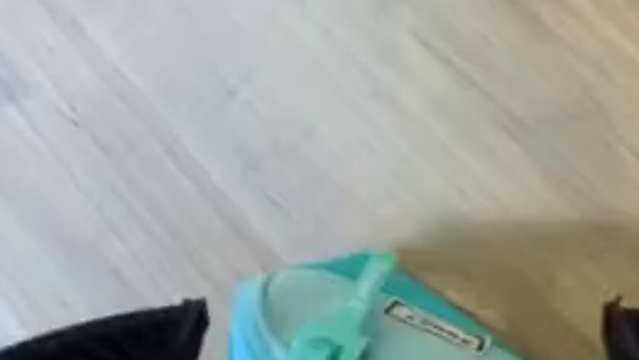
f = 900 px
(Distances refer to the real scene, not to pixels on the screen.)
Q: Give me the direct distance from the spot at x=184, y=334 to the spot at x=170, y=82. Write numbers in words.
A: Nineteen centimetres
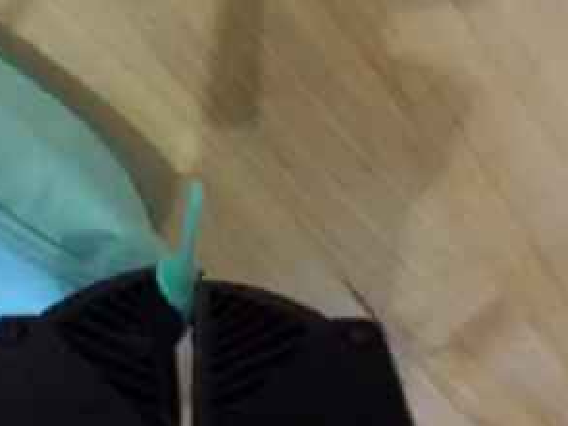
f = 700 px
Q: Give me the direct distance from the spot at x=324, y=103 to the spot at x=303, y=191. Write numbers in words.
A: Three centimetres
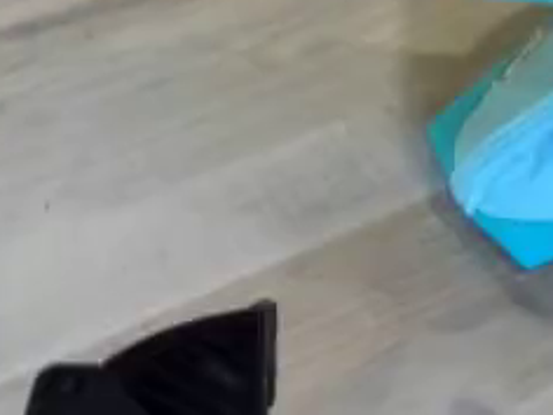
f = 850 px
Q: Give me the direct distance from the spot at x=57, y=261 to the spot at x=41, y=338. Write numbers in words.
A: Three centimetres
